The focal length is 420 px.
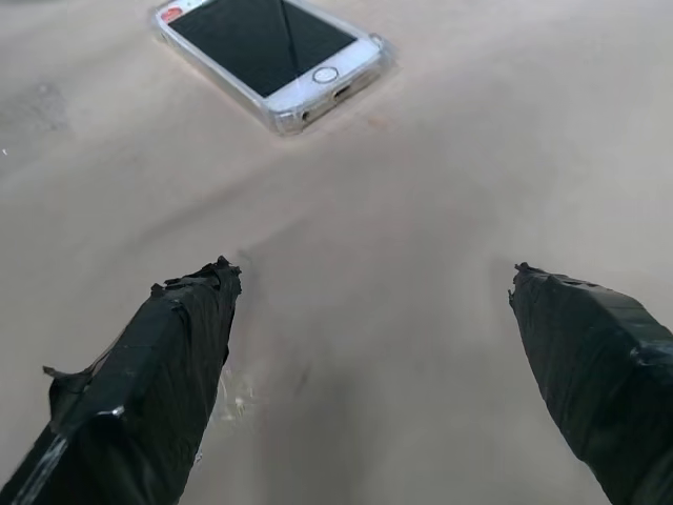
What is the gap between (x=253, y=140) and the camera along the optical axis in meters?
0.160

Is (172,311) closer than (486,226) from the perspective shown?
Yes

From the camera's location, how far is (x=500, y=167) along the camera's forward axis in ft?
0.439

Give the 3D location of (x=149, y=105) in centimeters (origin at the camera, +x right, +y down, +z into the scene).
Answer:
(-8.1, -6.5, 18.4)

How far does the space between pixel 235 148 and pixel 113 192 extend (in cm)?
4.9

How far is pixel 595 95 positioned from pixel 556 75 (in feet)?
0.053

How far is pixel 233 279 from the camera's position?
0.115m

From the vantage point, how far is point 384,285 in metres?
0.118

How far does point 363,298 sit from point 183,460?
6.3cm

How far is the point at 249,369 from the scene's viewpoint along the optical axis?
0.110 m

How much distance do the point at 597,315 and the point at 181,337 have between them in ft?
0.229

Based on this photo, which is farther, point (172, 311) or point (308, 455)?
point (308, 455)

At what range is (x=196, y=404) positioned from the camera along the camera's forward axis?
0.238 ft

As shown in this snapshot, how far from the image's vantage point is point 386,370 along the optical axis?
4.15 inches

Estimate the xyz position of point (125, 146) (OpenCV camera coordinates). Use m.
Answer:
(-0.085, -0.043, 0.170)

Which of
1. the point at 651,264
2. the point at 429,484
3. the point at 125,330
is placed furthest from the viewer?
the point at 651,264

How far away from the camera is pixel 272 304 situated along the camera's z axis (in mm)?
119
